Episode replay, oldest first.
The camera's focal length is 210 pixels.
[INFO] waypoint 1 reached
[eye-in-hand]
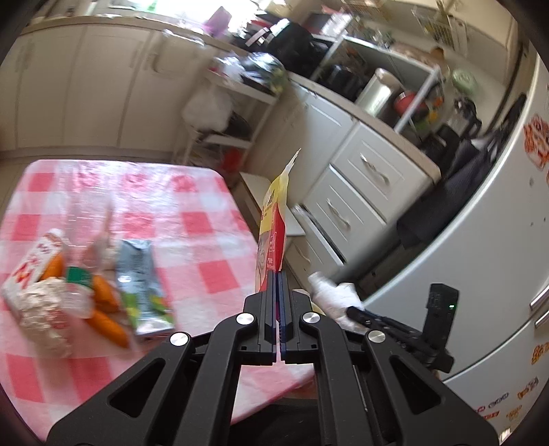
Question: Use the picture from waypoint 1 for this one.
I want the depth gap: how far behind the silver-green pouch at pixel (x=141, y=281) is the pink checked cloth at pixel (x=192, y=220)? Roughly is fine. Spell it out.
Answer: Seventeen centimetres.

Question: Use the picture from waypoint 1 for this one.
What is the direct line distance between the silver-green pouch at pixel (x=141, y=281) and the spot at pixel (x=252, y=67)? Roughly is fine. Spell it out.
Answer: Ninety-nine centimetres.

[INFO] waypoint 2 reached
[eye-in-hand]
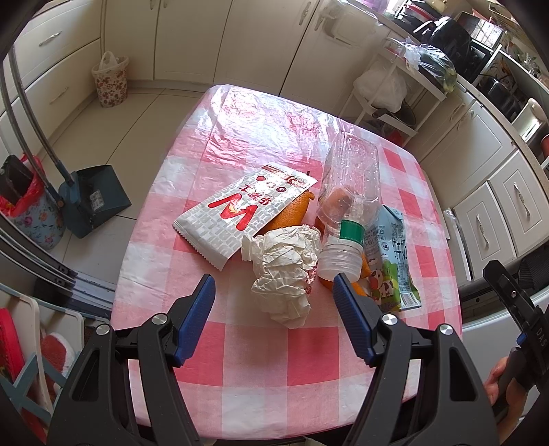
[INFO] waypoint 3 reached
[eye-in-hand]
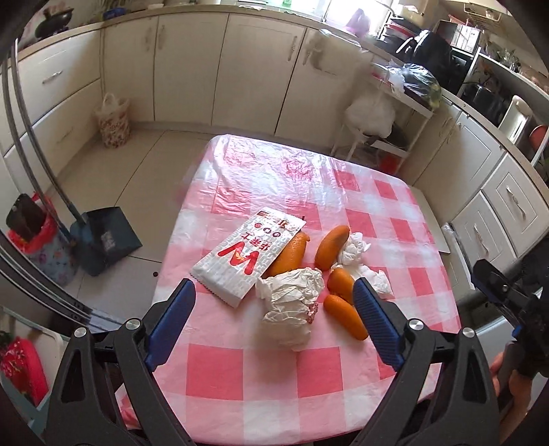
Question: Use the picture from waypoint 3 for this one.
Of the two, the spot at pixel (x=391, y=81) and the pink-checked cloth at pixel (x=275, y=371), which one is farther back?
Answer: The spot at pixel (x=391, y=81).

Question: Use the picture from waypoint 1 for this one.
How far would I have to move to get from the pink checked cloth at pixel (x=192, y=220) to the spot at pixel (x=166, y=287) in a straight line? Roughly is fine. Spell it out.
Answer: Fifteen centimetres.

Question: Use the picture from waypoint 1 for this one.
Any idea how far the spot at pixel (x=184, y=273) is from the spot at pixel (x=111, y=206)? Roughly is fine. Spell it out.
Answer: Eighteen centimetres.

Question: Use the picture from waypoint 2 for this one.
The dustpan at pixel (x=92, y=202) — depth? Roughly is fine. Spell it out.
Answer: Fifty-four centimetres.

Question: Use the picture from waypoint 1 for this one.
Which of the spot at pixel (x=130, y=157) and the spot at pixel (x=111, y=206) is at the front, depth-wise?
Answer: The spot at pixel (x=111, y=206).

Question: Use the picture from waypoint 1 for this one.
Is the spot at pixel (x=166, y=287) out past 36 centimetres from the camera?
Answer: No.

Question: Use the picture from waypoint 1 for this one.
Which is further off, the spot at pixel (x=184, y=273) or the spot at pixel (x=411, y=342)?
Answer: The spot at pixel (x=184, y=273).

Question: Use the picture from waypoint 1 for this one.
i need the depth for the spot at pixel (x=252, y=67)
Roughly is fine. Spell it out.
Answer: Seventy-nine centimetres.

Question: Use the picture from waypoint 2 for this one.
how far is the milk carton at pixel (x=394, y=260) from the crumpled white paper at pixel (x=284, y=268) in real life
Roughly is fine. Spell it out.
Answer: Fourteen centimetres.

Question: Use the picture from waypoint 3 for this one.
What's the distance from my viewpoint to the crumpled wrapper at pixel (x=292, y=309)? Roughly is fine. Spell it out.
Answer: Eighteen centimetres.

